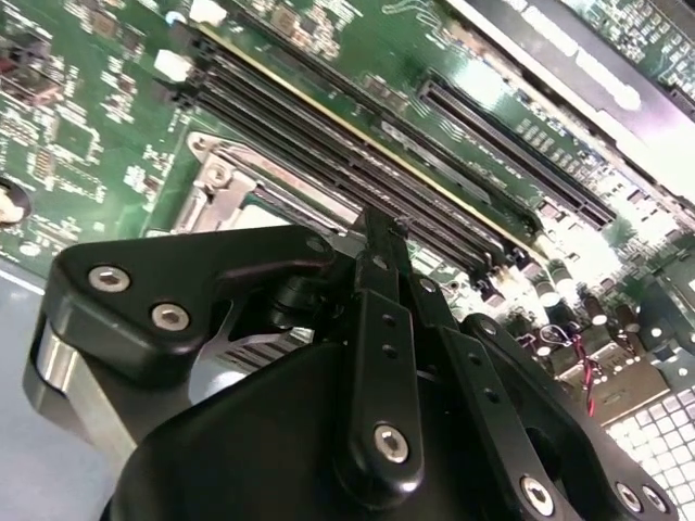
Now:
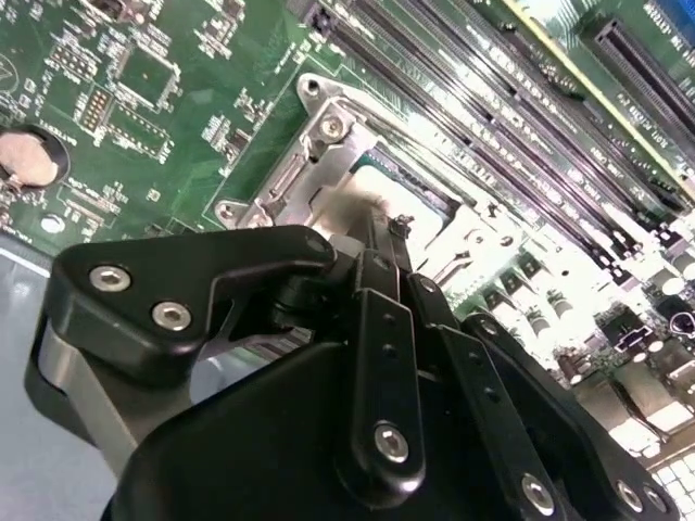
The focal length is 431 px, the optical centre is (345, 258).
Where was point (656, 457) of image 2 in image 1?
hidden
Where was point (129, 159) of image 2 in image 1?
[75, 200]
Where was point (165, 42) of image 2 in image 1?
[82, 113]
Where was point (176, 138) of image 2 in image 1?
[106, 183]
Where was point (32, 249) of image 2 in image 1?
[20, 267]
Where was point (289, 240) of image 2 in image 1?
on the gripper
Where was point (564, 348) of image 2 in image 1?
hidden
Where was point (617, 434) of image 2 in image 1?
hidden
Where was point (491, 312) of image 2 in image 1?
hidden
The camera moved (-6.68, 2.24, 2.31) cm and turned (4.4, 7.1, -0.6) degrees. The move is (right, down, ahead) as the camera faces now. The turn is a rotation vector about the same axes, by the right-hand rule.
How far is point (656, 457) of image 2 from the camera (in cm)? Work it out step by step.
Same point in image 1: hidden, so can't triangulate
Estimated depth ≈ 18.9 cm
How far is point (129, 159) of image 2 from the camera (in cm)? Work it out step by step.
Same point in image 1: (75, 200)
Lens distortion: small
Without the rotation = (75, 200) rotated by (-4.4, -7.1, 0.6) degrees = (-3, 226)
Disparity in x = -3 - 129 = -132 px
Pixels from centre = -3 - 345 = -348 px
Depth = (focal length * move right - pixels from centre * move ahead) / disparity = (431 * (-6.68) - (-348) * 2.31) / (-132) = (-2879.08 - (-803.88)) / (-132) = -2075.2 / (-132) = 15.7 cm
